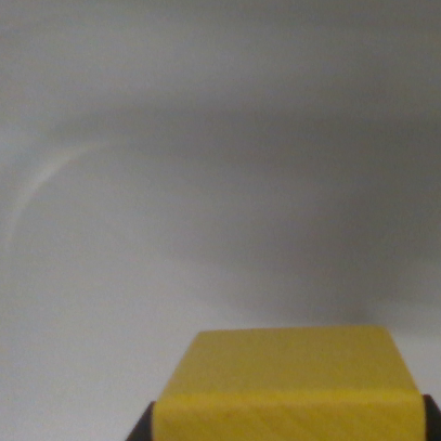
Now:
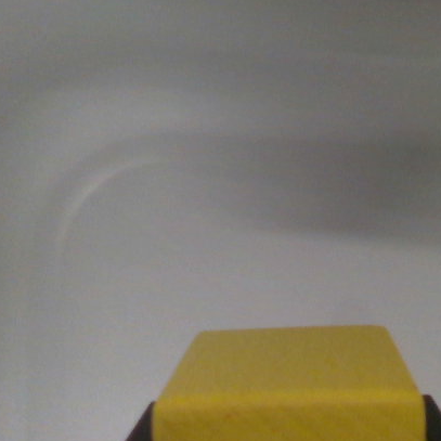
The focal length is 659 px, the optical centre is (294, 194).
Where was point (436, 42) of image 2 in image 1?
out of view
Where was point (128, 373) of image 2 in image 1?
[90, 391]
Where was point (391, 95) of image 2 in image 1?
[410, 55]
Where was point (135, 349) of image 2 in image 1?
[99, 363]
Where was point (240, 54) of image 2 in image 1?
[225, 4]
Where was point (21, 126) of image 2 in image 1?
out of view
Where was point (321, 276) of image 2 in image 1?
[324, 275]
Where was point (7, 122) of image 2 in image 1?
out of view
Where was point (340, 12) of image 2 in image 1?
out of view
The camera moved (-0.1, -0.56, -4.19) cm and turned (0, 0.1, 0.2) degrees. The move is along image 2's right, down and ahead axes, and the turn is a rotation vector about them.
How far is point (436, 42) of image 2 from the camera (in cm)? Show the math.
Same point in image 1: out of view, so can't triangulate
Depth ≈ 23.3 cm
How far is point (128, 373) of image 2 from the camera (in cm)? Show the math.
Same point in image 1: (90, 391)
Lens distortion: small
Corrected for the turn = (90, 391) rotated by (0, -0.1, -0.2) degrees = (89, 392)
Parallax in x = 89 − 128 = -39 px
Pixels from centre = 89 − 294 = -205 px
Depth = (focal length × move right − pixels from centre × move ahead) / parallax = (659 × (-0.1) − (-205) × (-4.19)) / (-39) = (-65.9 − 858.95) / (-39) = -924.85 / (-39) = 23.7 cm
